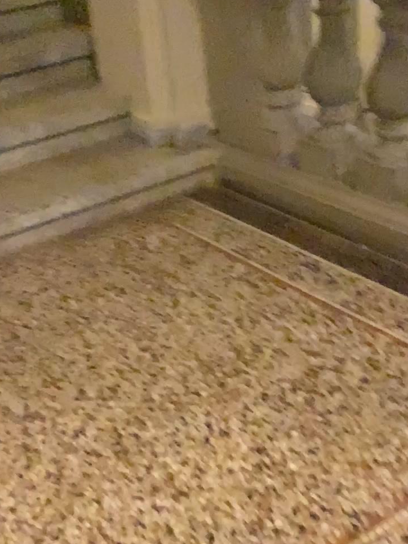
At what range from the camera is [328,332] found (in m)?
2.38

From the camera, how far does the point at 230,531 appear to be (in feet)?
5.71

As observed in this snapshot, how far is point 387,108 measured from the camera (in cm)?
264

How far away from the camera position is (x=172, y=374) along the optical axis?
227cm

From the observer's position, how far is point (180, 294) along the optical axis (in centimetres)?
266

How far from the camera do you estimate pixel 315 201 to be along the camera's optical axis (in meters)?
2.97

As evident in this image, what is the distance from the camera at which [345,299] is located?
8.33ft

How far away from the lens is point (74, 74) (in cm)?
367

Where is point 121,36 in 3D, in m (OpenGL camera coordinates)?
(-0.30, 0.86, -3.43)

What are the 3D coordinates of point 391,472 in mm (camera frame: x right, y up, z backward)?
(394, -418, -1853)

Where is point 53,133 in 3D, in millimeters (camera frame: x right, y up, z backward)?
(-542, 493, -3328)

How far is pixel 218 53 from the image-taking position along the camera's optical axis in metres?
3.16
